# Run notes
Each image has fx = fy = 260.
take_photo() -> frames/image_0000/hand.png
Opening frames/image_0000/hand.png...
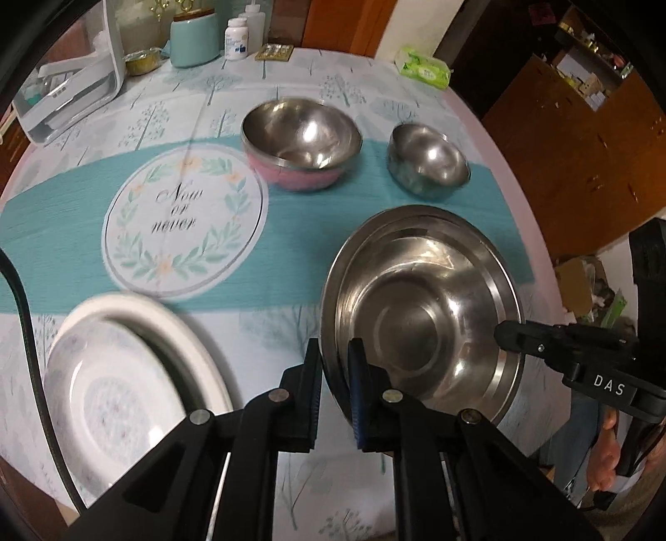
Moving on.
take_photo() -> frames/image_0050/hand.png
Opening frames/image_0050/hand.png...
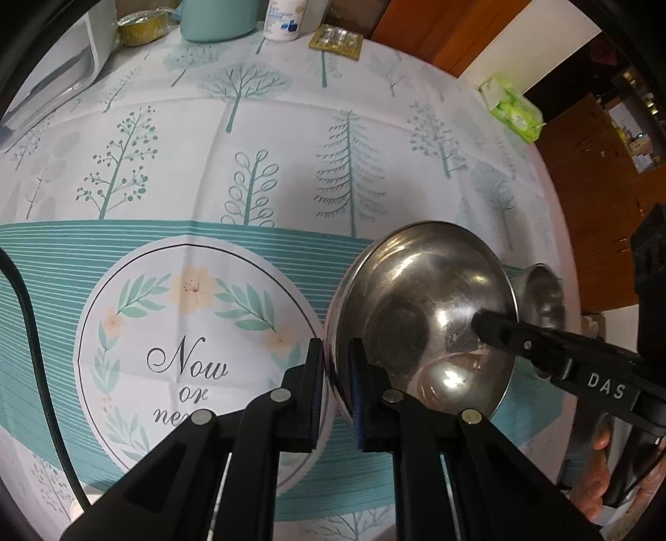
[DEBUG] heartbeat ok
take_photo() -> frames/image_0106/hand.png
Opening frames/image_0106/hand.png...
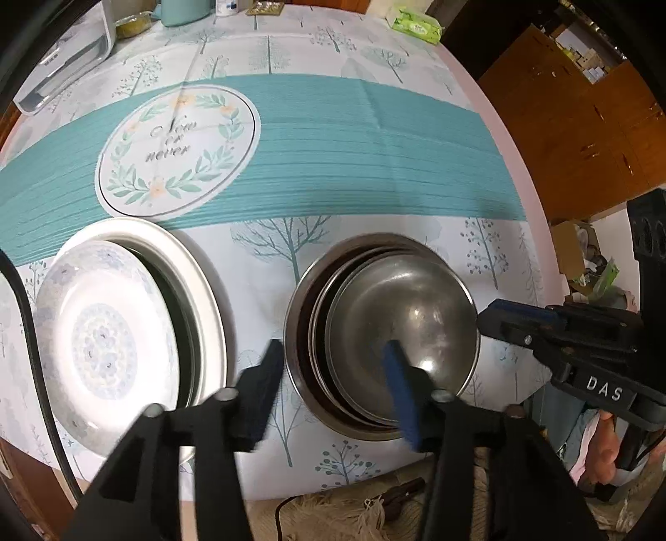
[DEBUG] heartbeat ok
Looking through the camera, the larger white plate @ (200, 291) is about 17.5 centimetres away.
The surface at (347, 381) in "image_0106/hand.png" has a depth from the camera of 14.1 centimetres.
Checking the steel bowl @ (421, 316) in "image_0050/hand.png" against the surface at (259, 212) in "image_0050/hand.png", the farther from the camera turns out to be the surface at (259, 212) in "image_0050/hand.png".
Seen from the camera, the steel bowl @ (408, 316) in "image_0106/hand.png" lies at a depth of 16.3 centimetres.
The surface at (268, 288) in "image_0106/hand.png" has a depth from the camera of 20.7 centimetres.
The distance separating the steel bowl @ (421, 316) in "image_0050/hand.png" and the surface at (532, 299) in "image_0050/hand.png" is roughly 14.6 centimetres.
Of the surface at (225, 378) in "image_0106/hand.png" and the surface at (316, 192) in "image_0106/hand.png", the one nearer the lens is the surface at (225, 378) in "image_0106/hand.png".
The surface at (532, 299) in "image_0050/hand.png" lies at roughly 19.3 centimetres from the camera.
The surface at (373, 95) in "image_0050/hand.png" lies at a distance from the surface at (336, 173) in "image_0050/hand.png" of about 14.2 centimetres.
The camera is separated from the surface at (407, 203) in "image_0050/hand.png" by 21.6 centimetres.
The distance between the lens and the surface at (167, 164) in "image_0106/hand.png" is 20.2 centimetres.
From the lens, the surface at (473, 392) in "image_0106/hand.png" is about 23.7 centimetres away.
